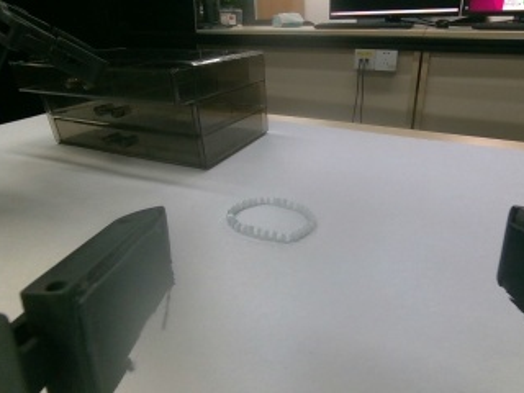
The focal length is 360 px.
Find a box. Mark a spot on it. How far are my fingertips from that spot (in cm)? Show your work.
Where the fingertips would meet: pixel (330, 216), depth: about 11.2 cm
Box: pixel (174, 107), depth: about 34.7 cm
Ahead = object depth - fingertip depth = 34.7 - 11.2 = 23.5 cm
Right of the fingertips: about -13.4 cm
Down from the fingertips: about -9.3 cm
Straight-line distance = sqrt(ahead^2 + right^2 + down^2) = sqrt(23.5^2 + (-13.4)^2 + (-9.3)^2) = 28.6 cm
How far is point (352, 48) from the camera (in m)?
1.44
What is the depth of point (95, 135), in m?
0.41
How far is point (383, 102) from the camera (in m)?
1.48
